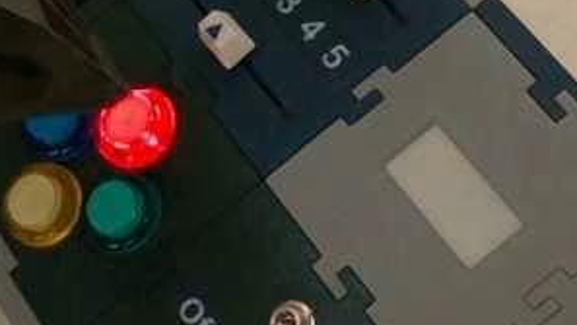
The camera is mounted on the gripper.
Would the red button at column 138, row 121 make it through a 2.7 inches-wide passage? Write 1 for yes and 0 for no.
1
